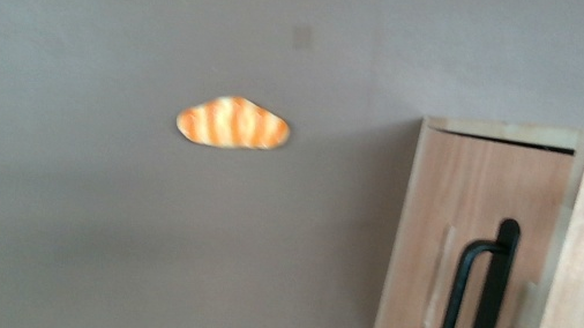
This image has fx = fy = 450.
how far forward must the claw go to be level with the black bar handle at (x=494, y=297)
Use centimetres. 17.7 centimetres
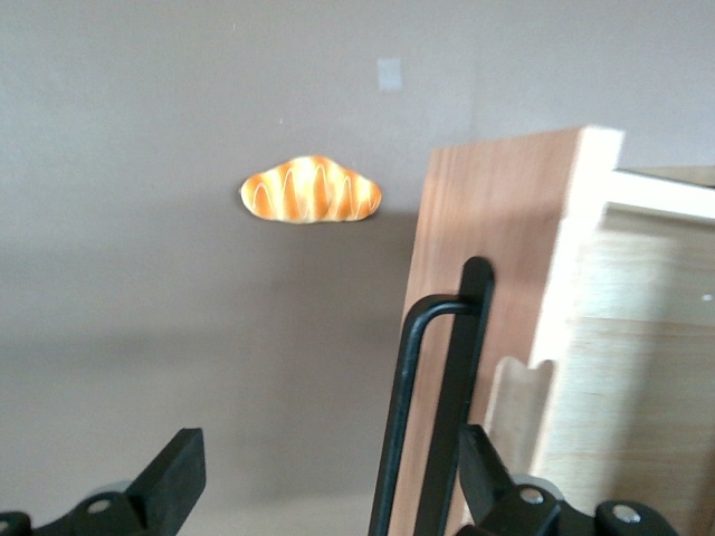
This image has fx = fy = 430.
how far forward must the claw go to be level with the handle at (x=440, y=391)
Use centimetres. 5.4 centimetres
